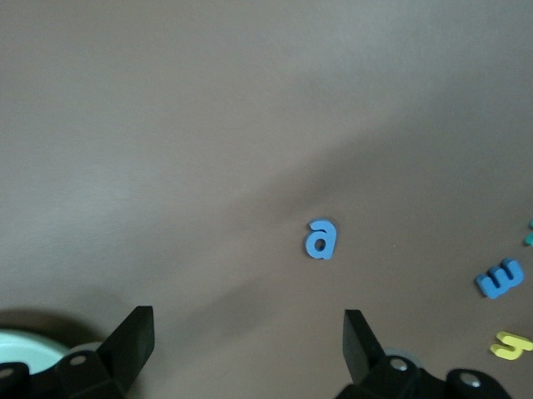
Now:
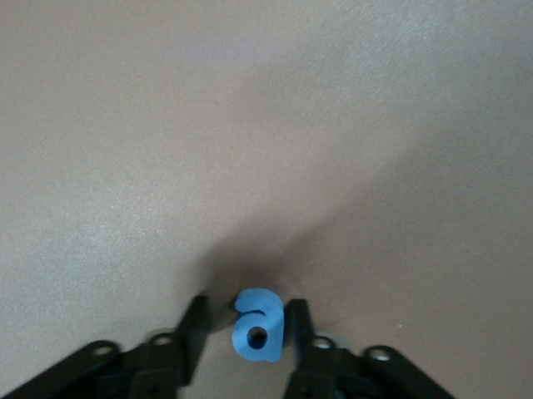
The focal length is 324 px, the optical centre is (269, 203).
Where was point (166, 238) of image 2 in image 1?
[275, 186]
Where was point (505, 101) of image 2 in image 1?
[460, 131]
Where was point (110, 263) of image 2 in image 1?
[241, 197]
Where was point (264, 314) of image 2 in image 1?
[325, 232]
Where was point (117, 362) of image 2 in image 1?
on the gripper
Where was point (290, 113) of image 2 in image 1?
[352, 124]
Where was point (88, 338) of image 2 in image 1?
[221, 241]
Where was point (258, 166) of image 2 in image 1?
[332, 151]
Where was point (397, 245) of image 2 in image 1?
[398, 201]
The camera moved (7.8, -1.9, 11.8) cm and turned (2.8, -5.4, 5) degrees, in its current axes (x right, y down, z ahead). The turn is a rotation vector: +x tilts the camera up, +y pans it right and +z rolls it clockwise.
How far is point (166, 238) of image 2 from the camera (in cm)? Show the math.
Same point in image 1: (275, 186)
Lens distortion: small
Corrected for the turn = (275, 186) rotated by (-2.8, 5.4, -5) degrees = (305, 200)
Shift in x = 305 - 166 = 139 px
Pixels from centre = 305 - 269 = 36 px
Depth = (focal length × move right - pixels from centre × move ahead) / shift = (324 × 7.8 - 36 × 11.8) / 139 = (2527.2 - 424.8) / 139 = 2102.4 / 139 = 15.1 cm
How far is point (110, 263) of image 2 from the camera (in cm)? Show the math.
Same point in image 1: (241, 197)
Lens distortion: small
Corrected for the turn = (241, 197) rotated by (-2.8, 5.4, -5) degrees = (272, 214)
Shift in x = 272 - 110 = 162 px
Pixels from centre = 272 - 269 = 3 px
Depth = (focal length × move right - pixels from centre × move ahead) / shift = (324 × 7.8 - 3 × 11.8) / 162 = (2527.2 - 35.4) / 162 = 2491.8 / 162 = 15.4 cm
